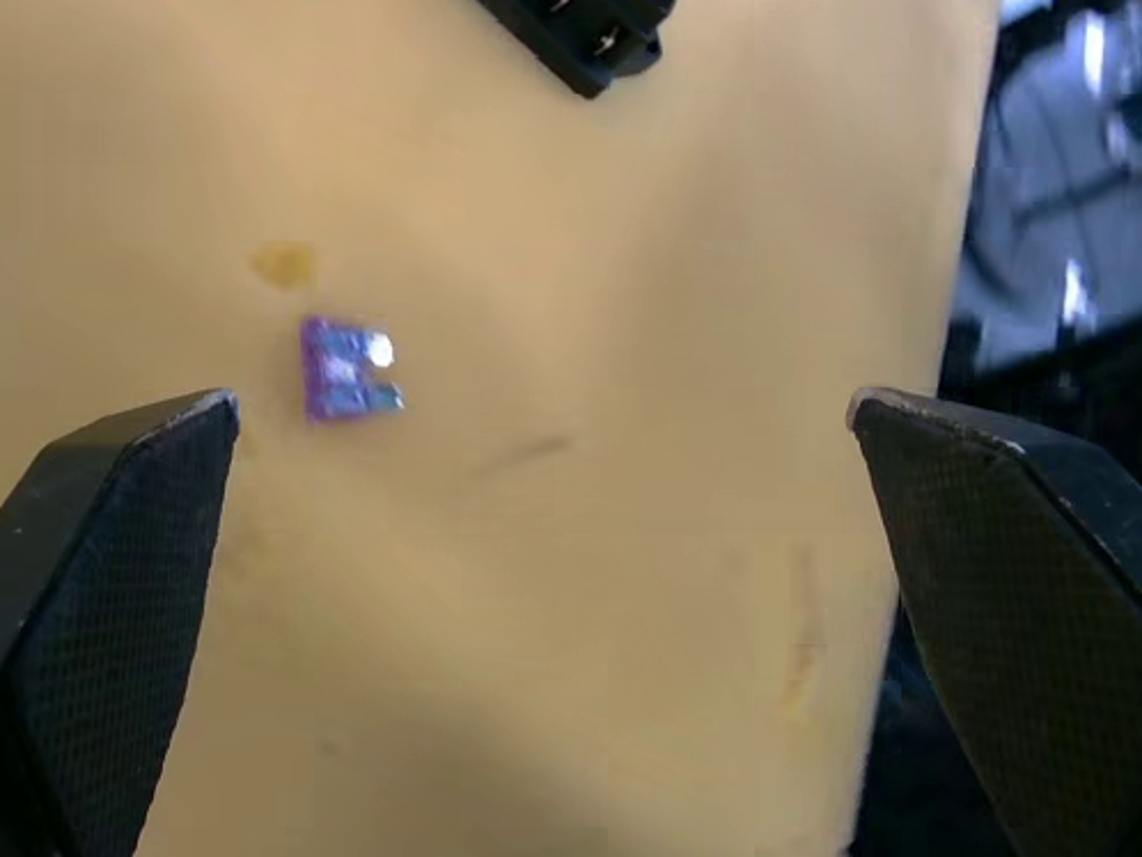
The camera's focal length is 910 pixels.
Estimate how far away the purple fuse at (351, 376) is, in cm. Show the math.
Real size ≈ 1.7 cm
Opposite edges: (348, 323), (355, 419)
Size in pixels = sqrt((355 - 348)^2 + (419 - 323)^2) = 96 px
Depth = focal length * real size / size in pixels = 910 * 1.7 / 96 = 16.1 cm
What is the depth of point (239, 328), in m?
0.156
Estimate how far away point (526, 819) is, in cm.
14.8
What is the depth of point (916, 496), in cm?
8.9
